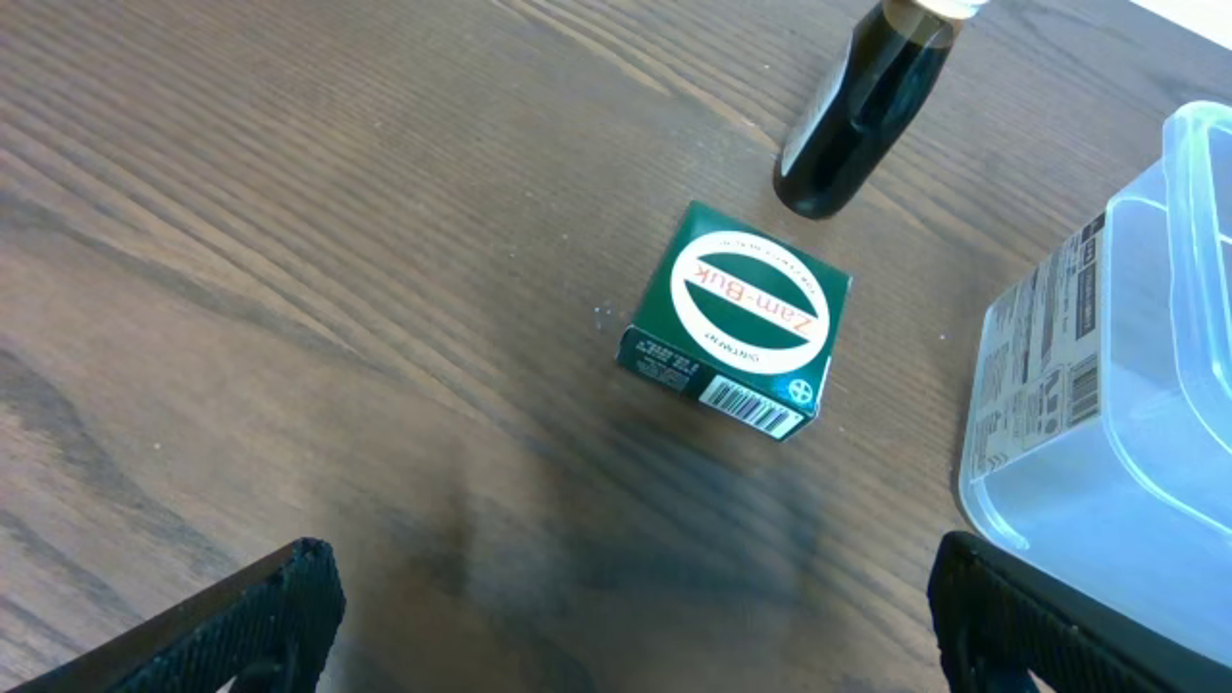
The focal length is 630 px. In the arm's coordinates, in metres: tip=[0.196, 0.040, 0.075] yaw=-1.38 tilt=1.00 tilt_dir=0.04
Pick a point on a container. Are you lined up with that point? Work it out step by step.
Container: pixel (1098, 445)
Where the gripper would land if lowered straight down: (539, 631)
Error right in the image ≈ 0.130 m
Error up in the image ≈ 0.039 m
Image right, in the arm's axes = (cos(yaw), sin(yaw)) = (cos(-1.38), sin(-1.38)) = (0.190, -0.982)
Image up, in the arm's axes = (-sin(yaw), cos(yaw)) = (0.982, 0.190)
Move = error right × image right + error up × image up = 0.130 × (0.190, -0.982) + 0.039 × (0.982, 0.190) = (0.063, -0.120) m
Target = tip + move = (0.196, 0.040) + (0.063, -0.120) = (0.259, -0.080) m
Length of the move = √(0.063² + (-0.120)²) = 0.136 m
Lined up (within 0.02 m)? 0.136 ≥ 0.02, so no
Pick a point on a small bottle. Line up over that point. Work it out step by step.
Small bottle: pixel (874, 89)
Where the gripper would land if lowered straight down: (539, 631)
Error right in the image ≈ 0.096 m
Error up in the image ≈ 0.168 m
Image right, in the arm's axes = (cos(yaw), sin(yaw)) = (cos(-1.38), sin(-1.38)) = (0.190, -0.982)
Image up, in the arm's axes = (-sin(yaw), cos(yaw)) = (0.982, 0.190)
Move = error right × image right + error up × image up = 0.096 × (0.190, -0.982) + 0.168 × (0.982, 0.190) = (0.183, -0.062) m
Target = tip + move = (0.196, 0.040) + (0.183, -0.062) = (0.379, -0.022) m
Length of the move = √(0.183² + (-0.062)²) = 0.193 m
Already lined up (within 0.02 m)? 0.193 ≥ 0.02, so no
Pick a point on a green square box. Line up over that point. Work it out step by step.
Green square box: pixel (734, 330)
Where the gripper would land if lowered straight down: (539, 631)
Error right in the image ≈ 0.053 m
Error up in the image ≈ 0.088 m
Image right, in the arm's axes = (cos(yaw), sin(yaw)) = (cos(-1.38), sin(-1.38)) = (0.190, -0.982)
Image up, in the arm's axes = (-sin(yaw), cos(yaw)) = (0.982, 0.190)
Move = error right × image right + error up × image up = 0.053 × (0.190, -0.982) + 0.088 × (0.982, 0.190) = (0.096, -0.035) m
Target = tip + move = (0.196, 0.040) + (0.096, -0.035) = (0.292, 0.005) m
Length of the move = √(0.096² + (-0.035)²) = 0.102 m
Already lined up (within 0.02 m)? 0.102 ≥ 0.02, so no
